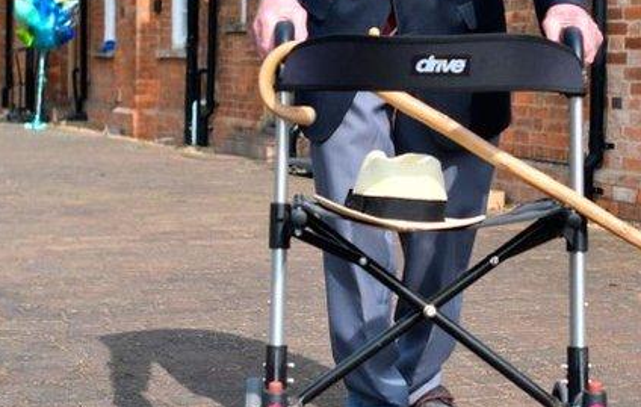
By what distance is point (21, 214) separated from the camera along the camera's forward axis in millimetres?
10959

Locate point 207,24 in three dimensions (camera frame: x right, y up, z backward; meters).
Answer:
(-1.31, 2.07, -18.31)

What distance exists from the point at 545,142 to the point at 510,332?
184 inches

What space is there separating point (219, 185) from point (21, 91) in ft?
52.9

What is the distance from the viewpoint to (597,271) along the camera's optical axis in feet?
26.6

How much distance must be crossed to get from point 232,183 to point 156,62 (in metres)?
7.24

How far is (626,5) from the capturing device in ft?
32.8

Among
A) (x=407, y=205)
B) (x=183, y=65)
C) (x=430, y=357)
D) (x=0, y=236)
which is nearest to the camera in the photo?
(x=407, y=205)

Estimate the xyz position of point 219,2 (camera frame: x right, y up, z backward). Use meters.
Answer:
(-1.14, 2.29, -17.91)

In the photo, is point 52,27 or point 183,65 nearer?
point 183,65

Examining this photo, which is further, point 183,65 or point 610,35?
point 183,65

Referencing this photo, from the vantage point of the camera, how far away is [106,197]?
12270 mm

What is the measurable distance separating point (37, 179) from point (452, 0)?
10339 millimetres

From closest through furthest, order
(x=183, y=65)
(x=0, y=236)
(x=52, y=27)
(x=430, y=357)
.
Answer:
(x=430, y=357) < (x=0, y=236) < (x=183, y=65) < (x=52, y=27)

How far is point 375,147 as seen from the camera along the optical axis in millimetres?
4044

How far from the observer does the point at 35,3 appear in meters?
24.3

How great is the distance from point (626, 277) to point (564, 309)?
1018 mm

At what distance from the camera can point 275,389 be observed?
3.44 m

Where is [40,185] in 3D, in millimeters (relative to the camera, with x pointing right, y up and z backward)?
(-2341, 157, -13347)

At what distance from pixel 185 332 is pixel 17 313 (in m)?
0.87

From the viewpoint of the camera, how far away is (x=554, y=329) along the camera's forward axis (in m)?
6.44

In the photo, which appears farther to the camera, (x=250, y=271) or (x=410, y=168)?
(x=250, y=271)

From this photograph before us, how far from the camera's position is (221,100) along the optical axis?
1809cm
